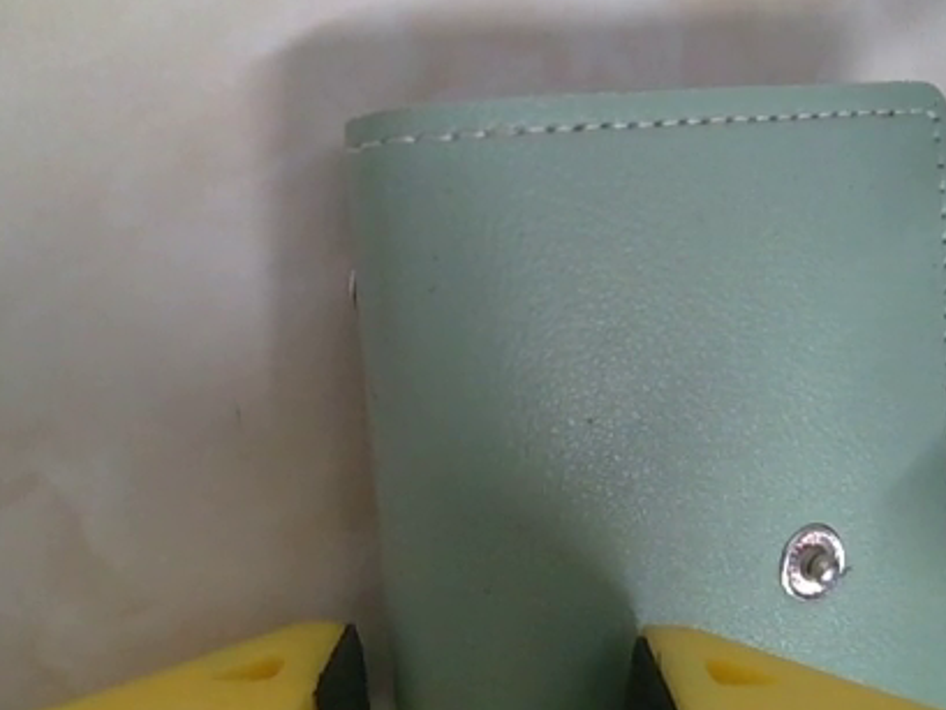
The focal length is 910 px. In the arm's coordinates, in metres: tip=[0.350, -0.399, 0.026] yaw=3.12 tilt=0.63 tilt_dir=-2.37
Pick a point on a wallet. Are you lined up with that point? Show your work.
Wallet: at (660, 317)
Going straight down, the gripper lands at: (496, 668)
Gap right in the image ~ 0.013 m
Gap up in the image ~ 0.036 m
Image right, in the arm's axes = (cos(yaw), sin(yaw)) = (cos(3.12), sin(3.12)) = (-1.000, 0.022)
Image up, in the arm's axes = (-sin(yaw), cos(yaw)) = (-0.022, -1.000)
Move = gap right * image right + gap up * image up = 0.013 * (-1.000, 0.022) + 0.036 * (-0.022, -1.000) = (-0.014, -0.036) m
Target = tip + move = (0.350, -0.399) + (-0.014, -0.036) = (0.336, -0.435) m
Distance to move = sqrt((-0.014)**2 + (-0.036)**2) = 0.039 m
Lined up (within 0.02 m)? 0.039 >= 0.02, so no
